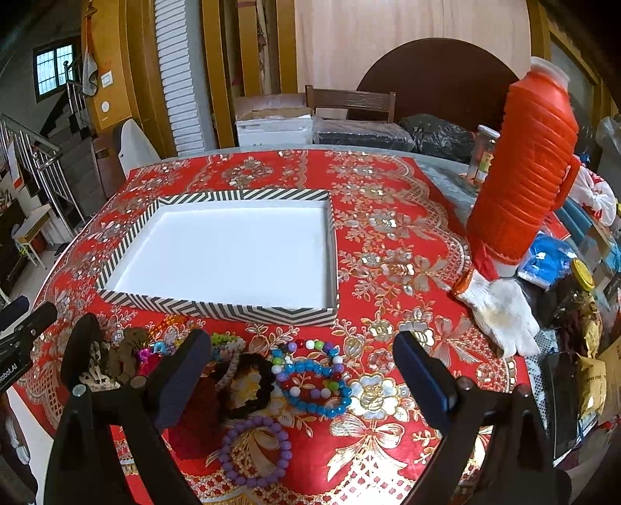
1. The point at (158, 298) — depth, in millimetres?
230
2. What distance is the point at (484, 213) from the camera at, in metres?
0.280
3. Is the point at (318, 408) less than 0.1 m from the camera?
No
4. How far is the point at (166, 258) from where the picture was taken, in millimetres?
325
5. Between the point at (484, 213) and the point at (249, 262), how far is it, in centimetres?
36.2
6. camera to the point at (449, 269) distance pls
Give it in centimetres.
29.8
